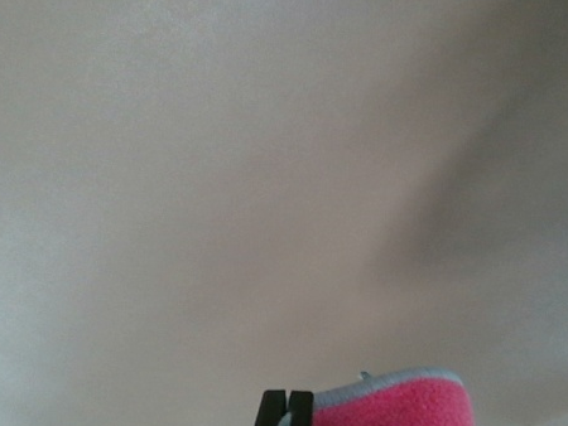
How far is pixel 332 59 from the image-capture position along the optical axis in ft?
1.02

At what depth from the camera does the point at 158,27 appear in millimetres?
319

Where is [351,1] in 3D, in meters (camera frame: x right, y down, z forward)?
(0.040, -0.125, 0.293)

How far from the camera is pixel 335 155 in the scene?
34.5 cm

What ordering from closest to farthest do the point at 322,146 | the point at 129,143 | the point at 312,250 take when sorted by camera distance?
the point at 322,146
the point at 129,143
the point at 312,250

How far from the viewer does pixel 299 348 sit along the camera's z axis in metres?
0.45

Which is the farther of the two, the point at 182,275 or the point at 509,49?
the point at 182,275

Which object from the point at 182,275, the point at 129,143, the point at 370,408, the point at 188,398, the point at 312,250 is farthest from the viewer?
the point at 188,398

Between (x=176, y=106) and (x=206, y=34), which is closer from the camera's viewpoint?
(x=206, y=34)

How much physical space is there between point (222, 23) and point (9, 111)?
0.568 ft

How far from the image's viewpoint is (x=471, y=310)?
0.40 meters

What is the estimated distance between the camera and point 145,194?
0.39 meters

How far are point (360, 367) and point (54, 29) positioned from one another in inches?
14.36

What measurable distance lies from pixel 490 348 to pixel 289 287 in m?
0.19

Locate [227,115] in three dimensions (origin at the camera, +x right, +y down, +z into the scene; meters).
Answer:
(-0.038, -0.066, 0.342)

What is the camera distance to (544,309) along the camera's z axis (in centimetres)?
38.6

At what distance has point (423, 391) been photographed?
0.18 metres

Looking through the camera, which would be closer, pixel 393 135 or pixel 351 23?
pixel 351 23

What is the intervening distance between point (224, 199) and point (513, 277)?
0.24 m

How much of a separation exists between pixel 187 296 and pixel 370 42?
26.3 cm

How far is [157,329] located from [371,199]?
245 millimetres

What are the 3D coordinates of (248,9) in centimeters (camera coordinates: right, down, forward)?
(-2.1, -12.3, 30.5)

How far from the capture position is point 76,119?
0.36 m
